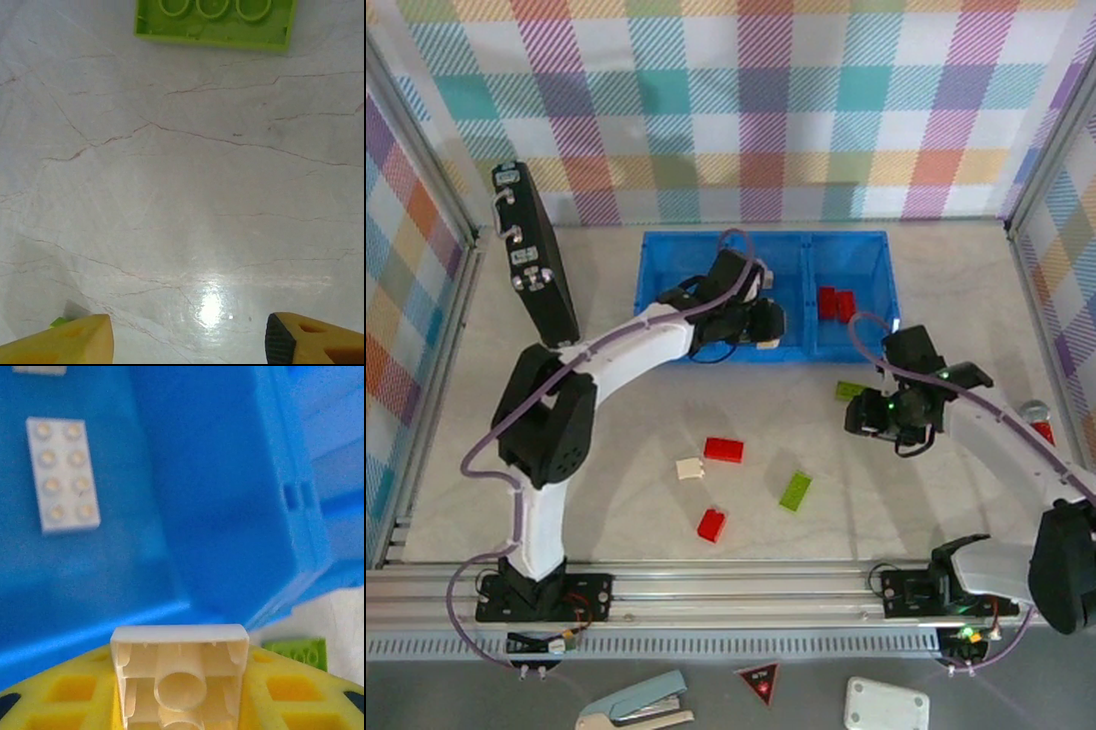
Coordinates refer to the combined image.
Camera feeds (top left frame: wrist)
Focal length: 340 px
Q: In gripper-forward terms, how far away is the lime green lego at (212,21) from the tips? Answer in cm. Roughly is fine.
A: About 9 centimeters.
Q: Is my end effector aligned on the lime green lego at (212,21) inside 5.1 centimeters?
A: no
